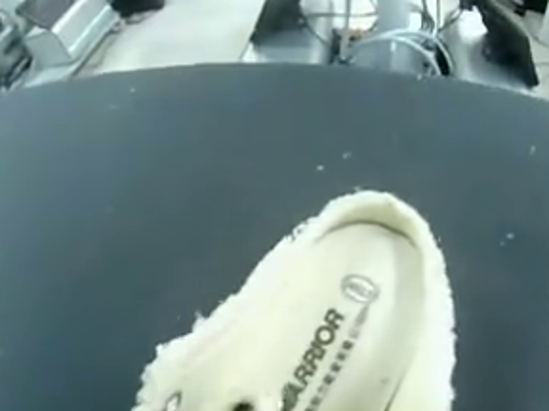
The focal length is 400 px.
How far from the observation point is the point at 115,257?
0.783 ft

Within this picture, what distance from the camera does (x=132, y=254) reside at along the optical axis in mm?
238

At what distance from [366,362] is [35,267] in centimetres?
22.8

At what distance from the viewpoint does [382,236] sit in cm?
17.5

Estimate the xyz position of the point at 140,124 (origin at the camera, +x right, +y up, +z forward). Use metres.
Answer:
(-0.103, 0.067, 0.303)

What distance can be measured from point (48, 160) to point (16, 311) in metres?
0.136

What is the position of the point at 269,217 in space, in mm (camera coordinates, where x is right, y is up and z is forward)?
(-3, -7, 236)

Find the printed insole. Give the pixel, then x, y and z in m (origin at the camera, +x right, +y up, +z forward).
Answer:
[357, 358], at (0.036, -0.061, 0.155)

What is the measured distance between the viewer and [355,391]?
0.484 feet

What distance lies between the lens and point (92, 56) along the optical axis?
5.686ft

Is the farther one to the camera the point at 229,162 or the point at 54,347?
the point at 229,162

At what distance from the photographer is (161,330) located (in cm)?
20.8

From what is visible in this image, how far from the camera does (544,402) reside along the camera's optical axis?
0.155 meters

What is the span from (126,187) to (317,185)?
0.130m

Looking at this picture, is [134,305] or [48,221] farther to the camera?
[48,221]

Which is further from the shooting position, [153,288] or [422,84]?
[422,84]

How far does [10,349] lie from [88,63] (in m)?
1.839

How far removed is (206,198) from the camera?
25.1cm
